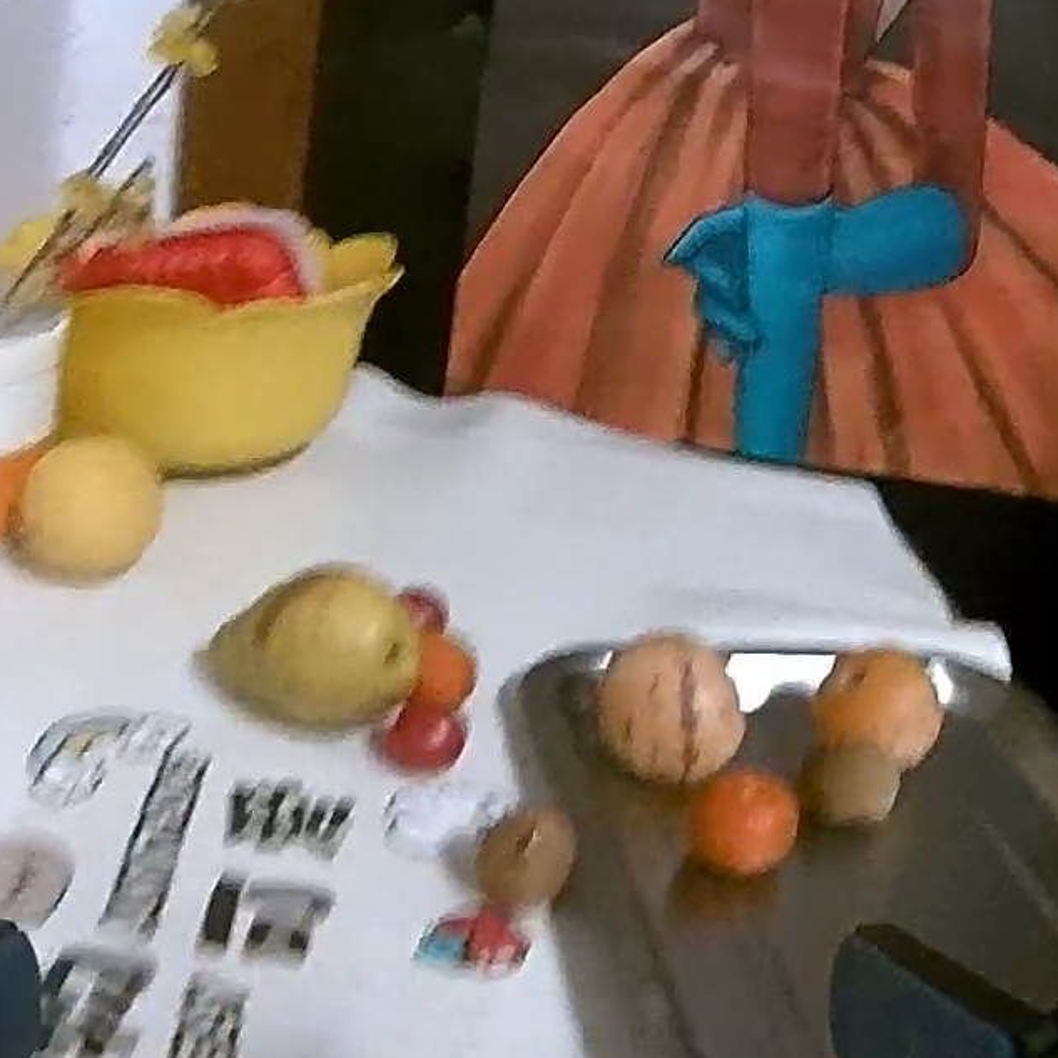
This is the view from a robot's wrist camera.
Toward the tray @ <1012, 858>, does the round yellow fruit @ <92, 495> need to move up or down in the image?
down
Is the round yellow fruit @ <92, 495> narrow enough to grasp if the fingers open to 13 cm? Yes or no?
yes
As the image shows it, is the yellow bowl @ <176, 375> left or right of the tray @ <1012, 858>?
left
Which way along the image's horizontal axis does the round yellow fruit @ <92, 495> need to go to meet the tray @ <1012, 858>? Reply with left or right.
right
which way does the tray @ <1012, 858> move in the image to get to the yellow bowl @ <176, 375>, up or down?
up
